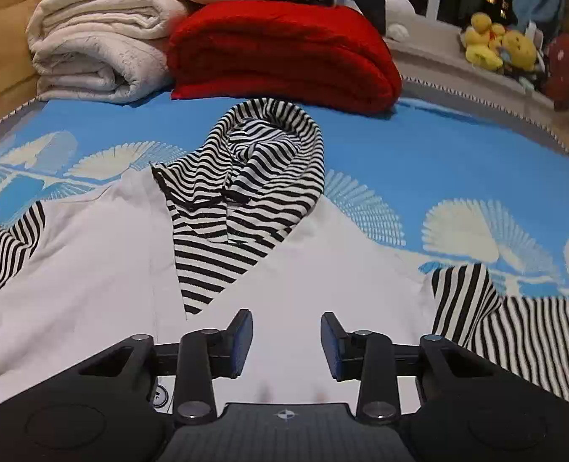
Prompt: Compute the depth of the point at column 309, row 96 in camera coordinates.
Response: 0.723 metres

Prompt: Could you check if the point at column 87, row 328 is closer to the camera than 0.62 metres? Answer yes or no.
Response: Yes

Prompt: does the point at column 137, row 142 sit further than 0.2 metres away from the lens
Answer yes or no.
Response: Yes

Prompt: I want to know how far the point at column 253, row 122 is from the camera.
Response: 0.588 metres

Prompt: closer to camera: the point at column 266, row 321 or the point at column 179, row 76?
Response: The point at column 266, row 321

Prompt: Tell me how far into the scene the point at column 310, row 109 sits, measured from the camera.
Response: 0.721 metres

